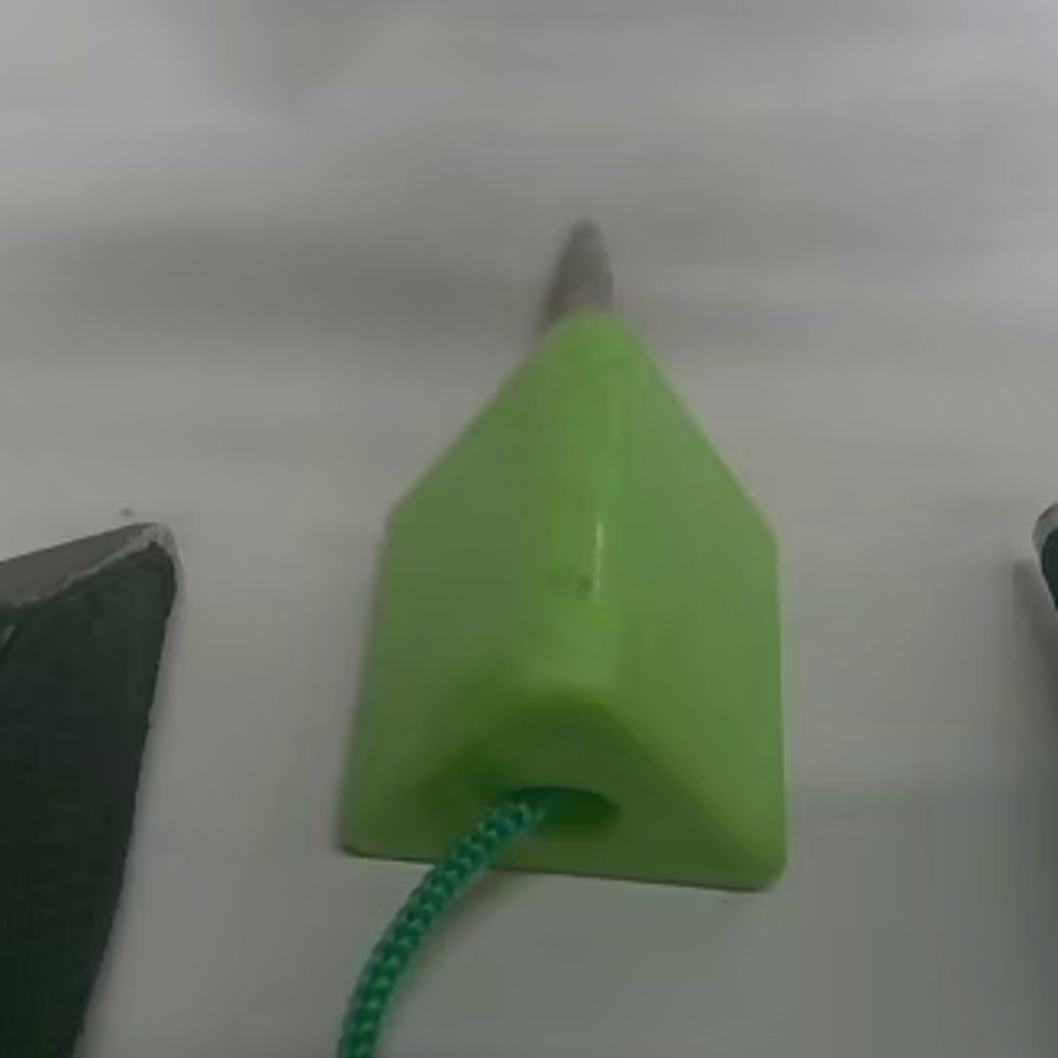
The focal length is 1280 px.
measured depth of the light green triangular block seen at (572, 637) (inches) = 3
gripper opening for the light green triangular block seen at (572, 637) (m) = 0.03
